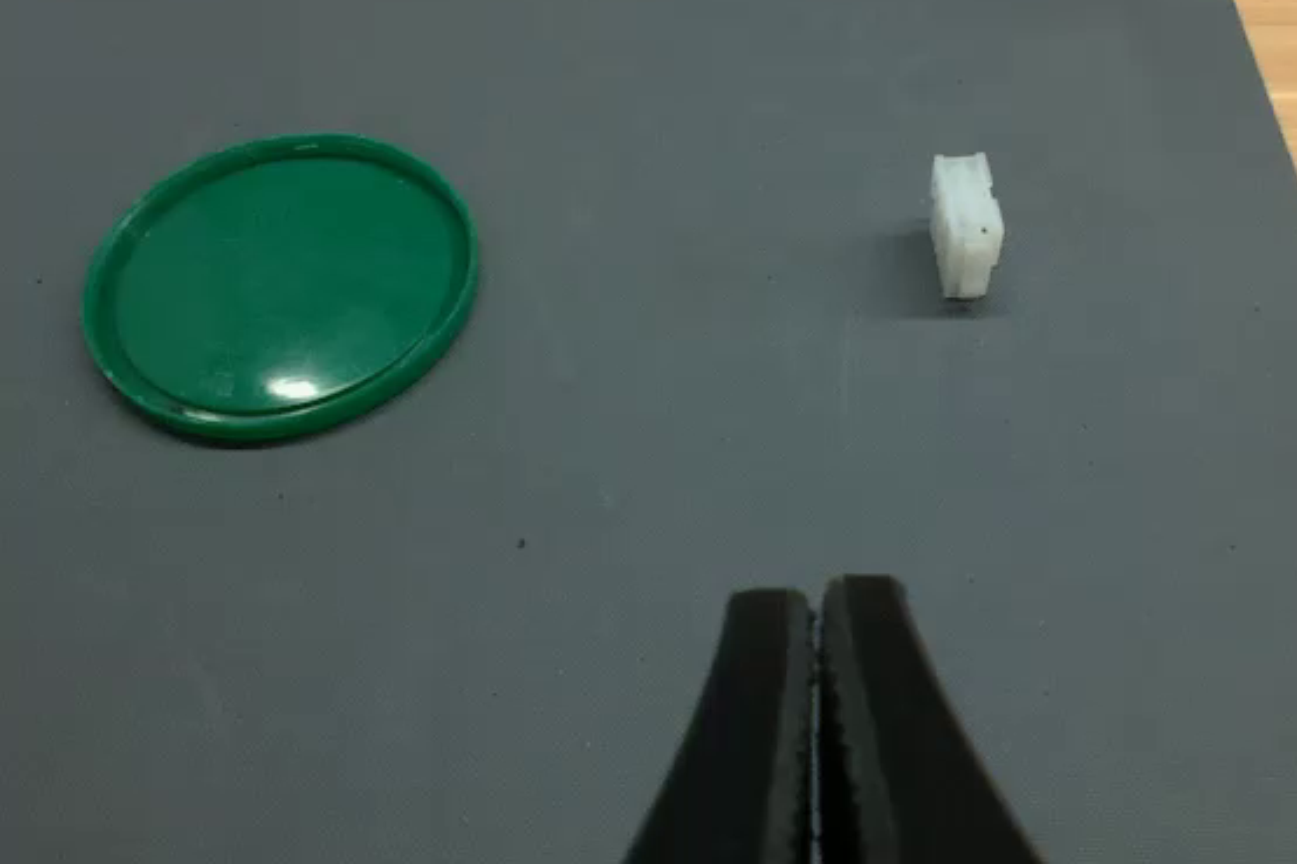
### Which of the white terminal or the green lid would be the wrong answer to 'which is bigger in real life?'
The white terminal.

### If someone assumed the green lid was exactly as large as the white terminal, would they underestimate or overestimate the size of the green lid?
Underestimate.

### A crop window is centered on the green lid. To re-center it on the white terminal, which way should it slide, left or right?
Right.

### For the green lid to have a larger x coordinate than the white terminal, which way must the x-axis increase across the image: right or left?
Left.

